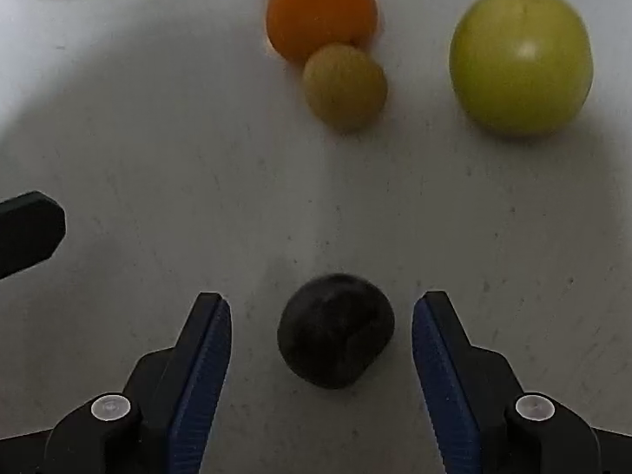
**Which way, left or right in the camera's view, would the large fruit at pixel x=518, y=52 move if kicked on the side turned toward the dark round fruit at pixel x=335, y=323?
A: left
B: right**
B

**Pushing the large fruit at pixel x=518, y=52 away from the dark round fruit at pixel x=335, y=323: right or left, camera view?
A: left
B: right**
B

**Sliding a ruler held flat across the picture from its top edge downward, which of the large fruit at pixel x=518, y=52 or the dark round fruit at pixel x=335, y=323 does the ruler reach first?
A: the large fruit
B: the dark round fruit**
A

**If you spun the picture half a turn, which of the large fruit at pixel x=518, y=52 or the dark round fruit at pixel x=335, y=323 would sit lower in the frame?
A: the large fruit
B: the dark round fruit**
A

